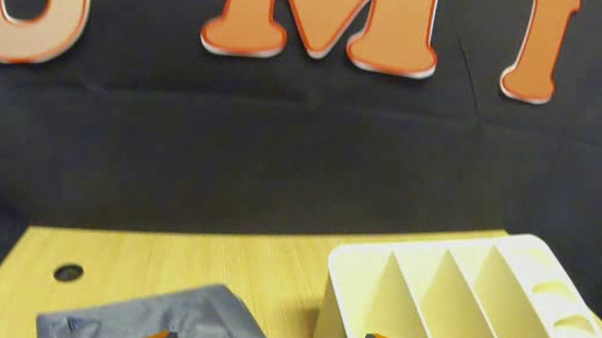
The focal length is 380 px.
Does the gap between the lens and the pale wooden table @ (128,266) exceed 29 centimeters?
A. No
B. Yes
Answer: B
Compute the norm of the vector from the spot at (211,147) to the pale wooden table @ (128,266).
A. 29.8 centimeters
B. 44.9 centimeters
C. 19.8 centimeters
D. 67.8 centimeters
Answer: A
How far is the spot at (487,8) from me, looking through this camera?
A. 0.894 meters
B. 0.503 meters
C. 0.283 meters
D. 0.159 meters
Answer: B
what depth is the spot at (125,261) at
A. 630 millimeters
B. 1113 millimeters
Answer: A
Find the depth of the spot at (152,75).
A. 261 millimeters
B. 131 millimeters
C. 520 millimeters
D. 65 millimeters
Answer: C
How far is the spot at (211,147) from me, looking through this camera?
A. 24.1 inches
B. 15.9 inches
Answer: A
